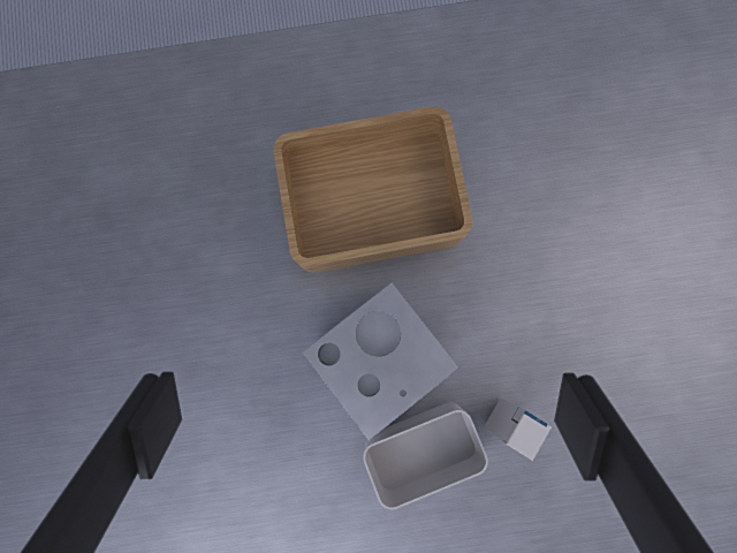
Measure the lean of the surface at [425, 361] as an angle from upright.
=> Approximately 90°
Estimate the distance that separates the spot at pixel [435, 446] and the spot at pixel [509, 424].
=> Approximately 87 millimeters
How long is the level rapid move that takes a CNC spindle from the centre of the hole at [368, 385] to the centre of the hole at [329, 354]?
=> Approximately 39 millimeters
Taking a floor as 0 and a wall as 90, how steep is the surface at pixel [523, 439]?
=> Approximately 0°
